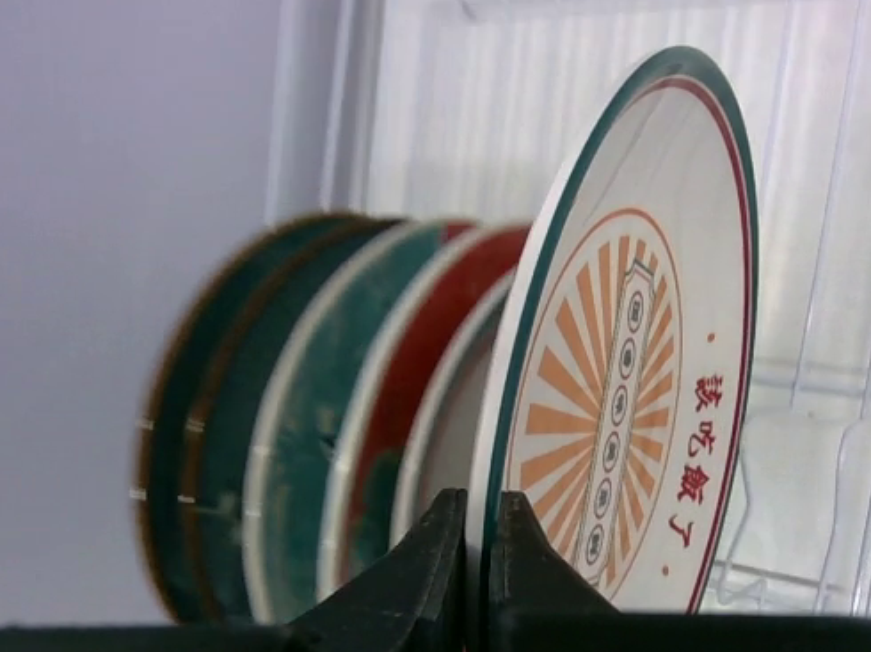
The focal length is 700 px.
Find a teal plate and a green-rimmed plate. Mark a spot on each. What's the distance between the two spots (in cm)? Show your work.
Teal plate: pixel (320, 363), depth ≈ 22.8 cm
Green-rimmed plate: pixel (223, 416), depth ≈ 23.0 cm
Gap across the image ≈ 3.7 cm
Depth gap = 23.0 − 22.8 = 0.2 cm
Straight-line distance = √(gap across the image² + depth gap²) = √(3.7² + 0.2²) = 3.7 cm
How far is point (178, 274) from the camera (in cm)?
38.7
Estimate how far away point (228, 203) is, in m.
0.409
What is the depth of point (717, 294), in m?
0.237
